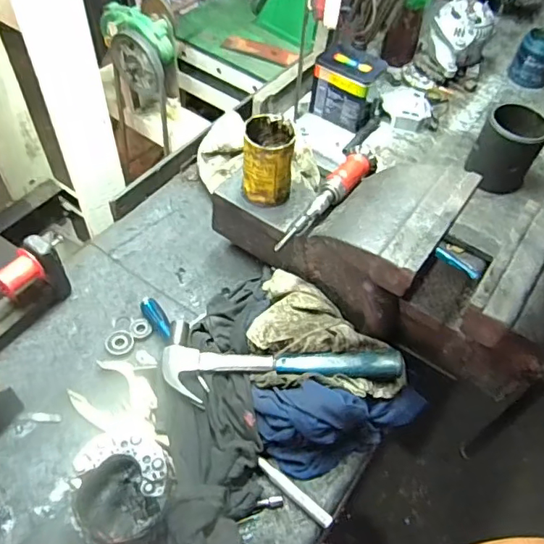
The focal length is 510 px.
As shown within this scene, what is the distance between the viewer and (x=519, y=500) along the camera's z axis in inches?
62.65

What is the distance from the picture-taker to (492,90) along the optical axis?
1.22 metres

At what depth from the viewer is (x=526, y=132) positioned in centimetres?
93.8

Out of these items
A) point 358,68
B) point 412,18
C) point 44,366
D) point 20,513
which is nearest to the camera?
point 20,513

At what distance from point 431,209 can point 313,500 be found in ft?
1.32

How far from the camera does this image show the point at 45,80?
82.8 cm

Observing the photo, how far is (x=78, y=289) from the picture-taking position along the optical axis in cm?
84.5

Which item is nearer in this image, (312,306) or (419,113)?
(312,306)

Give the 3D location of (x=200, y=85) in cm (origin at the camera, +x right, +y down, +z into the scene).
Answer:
(-21.0, -54.5, 150.4)

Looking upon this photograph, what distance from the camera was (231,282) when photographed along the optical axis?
2.882 feet

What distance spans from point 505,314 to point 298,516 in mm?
368

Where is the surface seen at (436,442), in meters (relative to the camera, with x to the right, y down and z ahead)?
(0.506, 0.524, 1.566)

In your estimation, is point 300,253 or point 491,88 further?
point 491,88

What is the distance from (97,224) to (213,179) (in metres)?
0.28

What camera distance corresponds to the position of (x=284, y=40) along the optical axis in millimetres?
1386

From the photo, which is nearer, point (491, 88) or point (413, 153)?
point (413, 153)

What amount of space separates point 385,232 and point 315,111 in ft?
1.85

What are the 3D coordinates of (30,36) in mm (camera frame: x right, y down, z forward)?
(-357, -349, 762)

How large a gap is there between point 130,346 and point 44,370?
0.13 m

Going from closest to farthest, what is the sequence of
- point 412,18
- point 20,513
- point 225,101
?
point 20,513, point 412,18, point 225,101

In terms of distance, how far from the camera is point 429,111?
43.48 inches

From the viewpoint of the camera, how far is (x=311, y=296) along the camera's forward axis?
72.8 centimetres

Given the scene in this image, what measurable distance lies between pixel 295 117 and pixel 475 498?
4.130 feet
